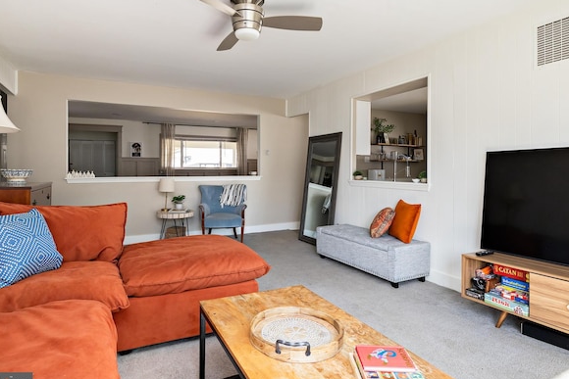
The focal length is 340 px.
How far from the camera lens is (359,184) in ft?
14.9

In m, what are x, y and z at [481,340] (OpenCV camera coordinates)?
(1.33, 1.02, 2.32)

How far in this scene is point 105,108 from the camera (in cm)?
683

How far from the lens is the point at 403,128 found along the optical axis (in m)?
7.26

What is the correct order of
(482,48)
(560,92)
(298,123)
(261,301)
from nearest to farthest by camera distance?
1. (261,301)
2. (560,92)
3. (482,48)
4. (298,123)

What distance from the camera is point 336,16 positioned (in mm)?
2868

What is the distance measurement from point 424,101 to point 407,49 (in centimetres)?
274

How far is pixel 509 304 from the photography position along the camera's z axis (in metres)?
2.43

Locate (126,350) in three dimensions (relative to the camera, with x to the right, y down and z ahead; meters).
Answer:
(-0.97, 0.98, 2.06)

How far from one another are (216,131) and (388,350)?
915 centimetres

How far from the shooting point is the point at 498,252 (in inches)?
107

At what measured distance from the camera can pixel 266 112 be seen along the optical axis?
6119 millimetres

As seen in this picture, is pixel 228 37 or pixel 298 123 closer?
pixel 228 37

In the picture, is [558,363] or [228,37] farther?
[228,37]

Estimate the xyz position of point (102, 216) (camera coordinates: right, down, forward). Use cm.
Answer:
(-137, 21, 252)

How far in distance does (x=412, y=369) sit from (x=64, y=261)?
2240 millimetres

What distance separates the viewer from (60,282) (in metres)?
1.81

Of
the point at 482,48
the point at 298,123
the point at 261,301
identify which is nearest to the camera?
the point at 261,301

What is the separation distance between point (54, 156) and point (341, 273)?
13.7 feet

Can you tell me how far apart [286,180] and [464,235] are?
3.62 meters

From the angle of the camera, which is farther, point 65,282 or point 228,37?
point 228,37

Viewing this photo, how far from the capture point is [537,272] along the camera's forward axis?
2.26m

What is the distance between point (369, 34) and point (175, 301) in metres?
2.90
